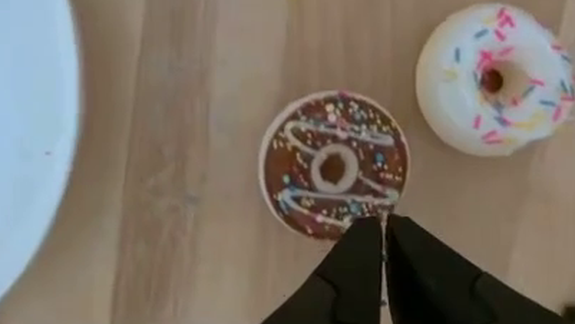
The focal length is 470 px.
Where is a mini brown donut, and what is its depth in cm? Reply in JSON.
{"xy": [333, 162], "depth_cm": 14.8}
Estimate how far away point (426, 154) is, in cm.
16.7
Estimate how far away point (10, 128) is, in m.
0.140
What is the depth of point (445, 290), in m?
0.069
